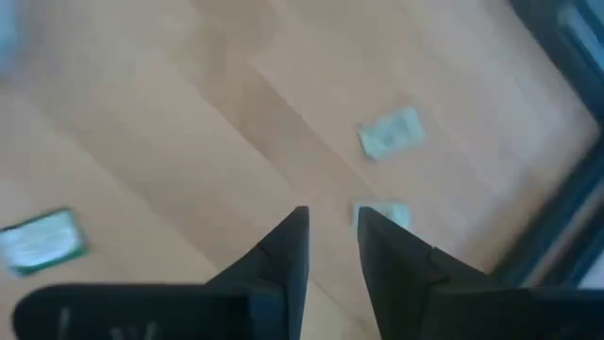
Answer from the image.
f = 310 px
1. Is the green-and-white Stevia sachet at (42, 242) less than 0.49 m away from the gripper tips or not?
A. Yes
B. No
A
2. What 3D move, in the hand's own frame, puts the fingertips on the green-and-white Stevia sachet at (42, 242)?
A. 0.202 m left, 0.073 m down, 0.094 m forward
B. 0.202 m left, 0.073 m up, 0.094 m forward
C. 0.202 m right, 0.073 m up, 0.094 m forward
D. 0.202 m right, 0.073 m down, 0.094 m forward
A
